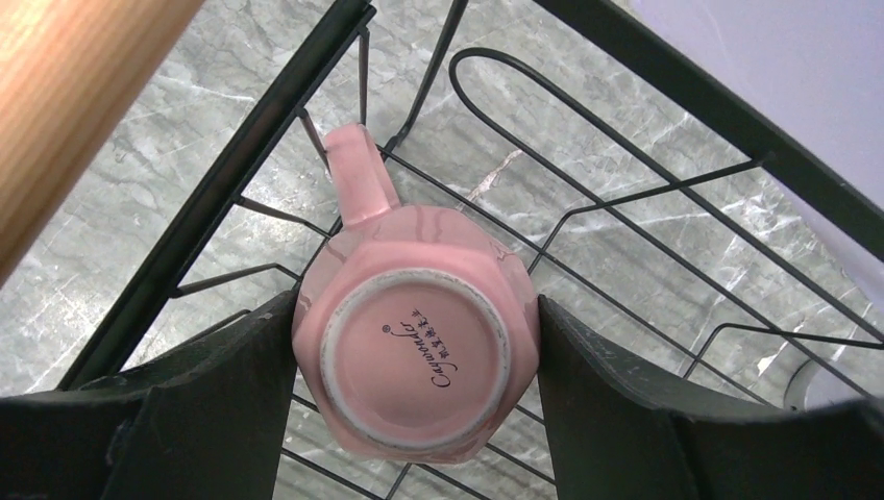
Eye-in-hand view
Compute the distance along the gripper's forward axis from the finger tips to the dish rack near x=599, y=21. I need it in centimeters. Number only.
5.3
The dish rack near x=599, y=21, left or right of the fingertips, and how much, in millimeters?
52 to the right
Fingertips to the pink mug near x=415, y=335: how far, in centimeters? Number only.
3.5
